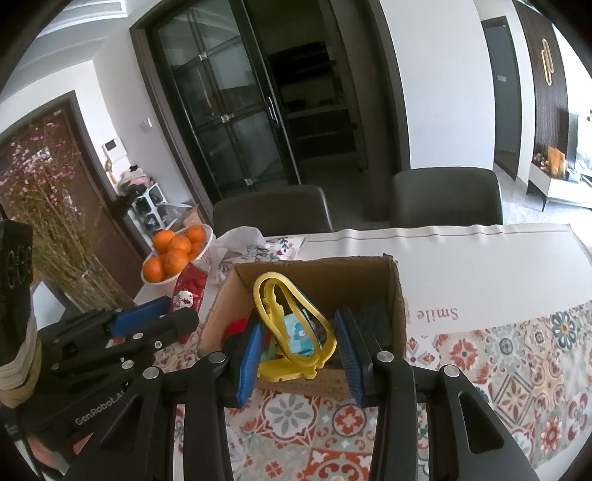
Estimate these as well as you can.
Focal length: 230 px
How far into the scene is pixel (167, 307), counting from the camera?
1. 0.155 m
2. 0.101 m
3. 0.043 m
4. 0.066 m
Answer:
1
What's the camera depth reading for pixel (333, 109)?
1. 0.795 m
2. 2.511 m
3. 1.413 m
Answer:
2
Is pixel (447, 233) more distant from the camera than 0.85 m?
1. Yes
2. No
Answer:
2
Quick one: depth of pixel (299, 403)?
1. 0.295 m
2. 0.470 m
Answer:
1
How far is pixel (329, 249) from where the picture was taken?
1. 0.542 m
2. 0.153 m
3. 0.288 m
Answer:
1
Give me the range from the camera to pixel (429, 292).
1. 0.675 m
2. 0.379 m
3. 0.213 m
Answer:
2
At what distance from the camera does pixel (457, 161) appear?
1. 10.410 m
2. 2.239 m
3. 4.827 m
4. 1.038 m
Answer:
4
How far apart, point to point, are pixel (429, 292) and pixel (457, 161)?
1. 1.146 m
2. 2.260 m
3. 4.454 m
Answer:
1
